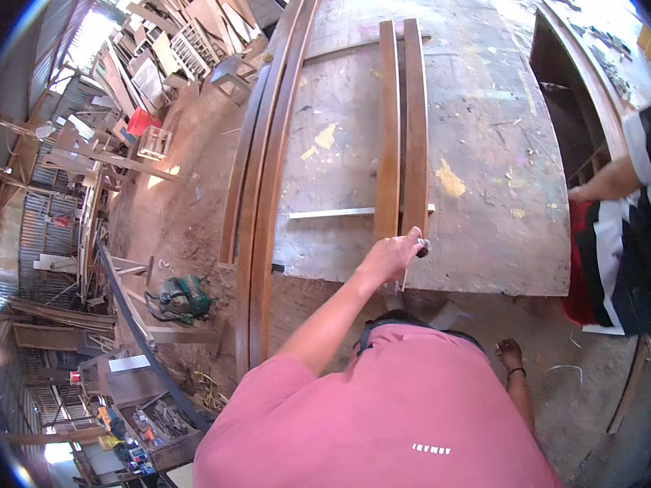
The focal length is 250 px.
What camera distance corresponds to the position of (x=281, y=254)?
2.662ft

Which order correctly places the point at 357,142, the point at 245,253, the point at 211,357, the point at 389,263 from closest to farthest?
the point at 389,263, the point at 357,142, the point at 245,253, the point at 211,357

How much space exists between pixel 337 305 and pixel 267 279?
38.4 centimetres

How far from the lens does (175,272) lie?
229.8 cm

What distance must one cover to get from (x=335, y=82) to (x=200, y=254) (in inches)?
74.97

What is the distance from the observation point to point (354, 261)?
2.312 feet

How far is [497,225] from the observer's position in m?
0.541

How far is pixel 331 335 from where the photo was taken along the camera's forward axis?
450 mm

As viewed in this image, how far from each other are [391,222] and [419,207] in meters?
0.082

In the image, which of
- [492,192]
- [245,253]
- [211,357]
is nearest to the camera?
[492,192]

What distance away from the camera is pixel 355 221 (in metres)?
0.724

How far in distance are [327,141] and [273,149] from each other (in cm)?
19.6

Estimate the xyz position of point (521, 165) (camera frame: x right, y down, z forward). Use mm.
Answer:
(540, -227, 512)

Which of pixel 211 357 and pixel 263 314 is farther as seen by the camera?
pixel 211 357

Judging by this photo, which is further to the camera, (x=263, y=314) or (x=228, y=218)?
(x=228, y=218)

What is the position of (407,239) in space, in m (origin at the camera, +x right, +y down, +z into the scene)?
(0.169, -0.009, 0.501)

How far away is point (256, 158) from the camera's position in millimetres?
856

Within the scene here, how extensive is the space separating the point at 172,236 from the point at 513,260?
9.561 feet

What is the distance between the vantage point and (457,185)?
0.597 meters

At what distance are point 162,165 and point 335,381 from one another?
390.9 cm

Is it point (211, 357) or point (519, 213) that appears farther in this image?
point (211, 357)

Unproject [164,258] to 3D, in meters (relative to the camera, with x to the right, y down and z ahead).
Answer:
(-1.879, 0.155, 2.485)

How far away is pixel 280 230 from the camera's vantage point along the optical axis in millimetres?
826
